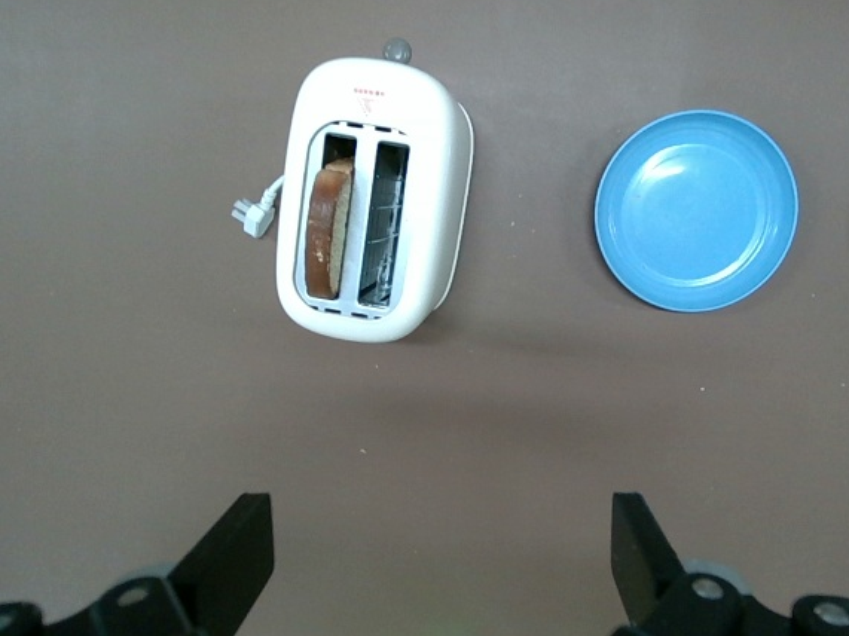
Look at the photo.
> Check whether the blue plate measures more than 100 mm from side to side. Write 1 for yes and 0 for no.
1
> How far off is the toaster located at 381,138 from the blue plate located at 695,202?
The estimated distance from the toaster located at 381,138 to the blue plate located at 695,202 is 326 mm.
